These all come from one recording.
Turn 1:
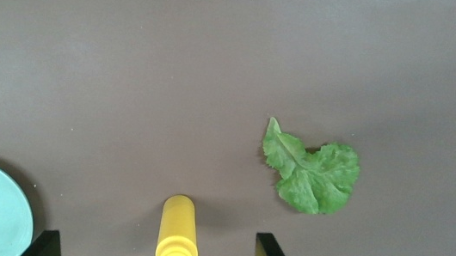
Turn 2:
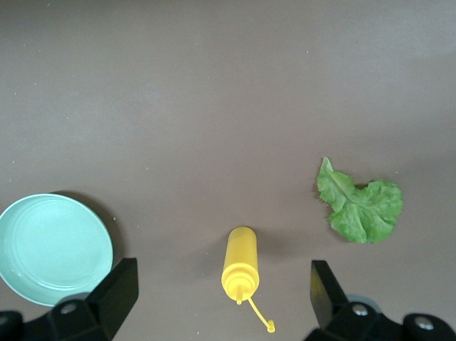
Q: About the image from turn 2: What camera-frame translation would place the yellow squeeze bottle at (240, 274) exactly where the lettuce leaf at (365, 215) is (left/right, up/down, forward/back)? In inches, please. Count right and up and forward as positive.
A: [+8.1, +1.9, +5.0]
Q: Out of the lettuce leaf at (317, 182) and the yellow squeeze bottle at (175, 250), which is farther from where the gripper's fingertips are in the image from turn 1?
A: lettuce leaf
